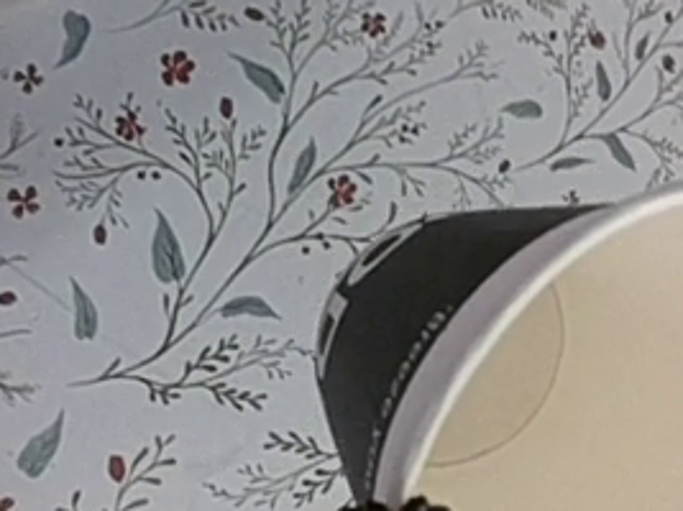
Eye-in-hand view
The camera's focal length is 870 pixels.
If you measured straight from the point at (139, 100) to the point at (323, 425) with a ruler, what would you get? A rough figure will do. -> ~17 cm
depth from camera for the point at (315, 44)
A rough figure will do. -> The camera is 41 cm from the point at (315, 44).
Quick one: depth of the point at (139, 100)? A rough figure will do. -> The camera is 38 cm from the point at (139, 100).
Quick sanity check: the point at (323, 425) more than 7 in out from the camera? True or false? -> true
